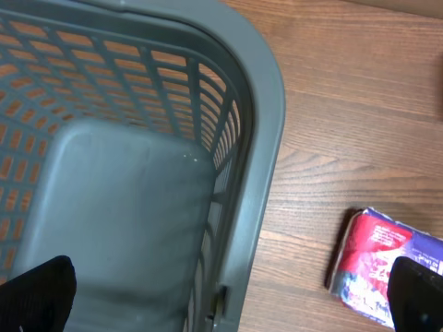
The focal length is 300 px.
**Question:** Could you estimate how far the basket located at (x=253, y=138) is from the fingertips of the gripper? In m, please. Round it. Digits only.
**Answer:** 0.07

